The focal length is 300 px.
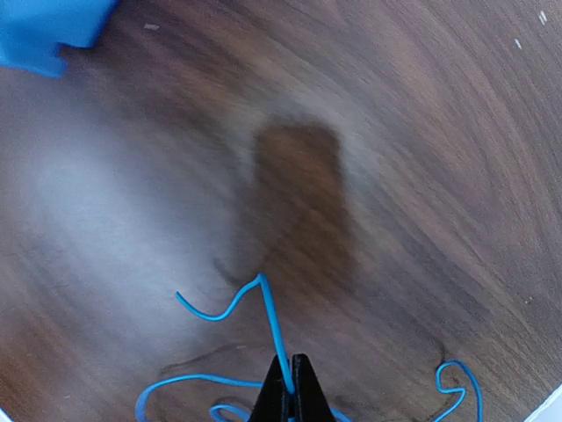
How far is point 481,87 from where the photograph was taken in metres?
0.111

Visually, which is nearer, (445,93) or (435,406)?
(445,93)

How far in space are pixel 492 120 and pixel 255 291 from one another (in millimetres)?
136

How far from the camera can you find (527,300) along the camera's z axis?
12.5cm

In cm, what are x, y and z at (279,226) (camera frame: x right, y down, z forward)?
(-0.2, 0.7, 12.3)

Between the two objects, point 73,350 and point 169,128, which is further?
point 73,350

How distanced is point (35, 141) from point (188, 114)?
98 millimetres

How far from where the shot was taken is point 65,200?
126 mm

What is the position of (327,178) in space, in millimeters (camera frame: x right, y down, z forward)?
(17, -13, 120)

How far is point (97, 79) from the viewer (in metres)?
0.117

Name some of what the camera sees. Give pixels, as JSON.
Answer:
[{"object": "blue cable", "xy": [274, 325]}]

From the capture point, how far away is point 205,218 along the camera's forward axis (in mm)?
124

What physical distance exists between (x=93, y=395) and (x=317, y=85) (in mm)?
229

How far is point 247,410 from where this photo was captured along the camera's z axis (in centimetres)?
13.9

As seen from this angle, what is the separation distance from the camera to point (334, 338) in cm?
13.0

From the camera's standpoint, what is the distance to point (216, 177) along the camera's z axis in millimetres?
122

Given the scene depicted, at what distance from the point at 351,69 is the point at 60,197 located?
15.5 cm
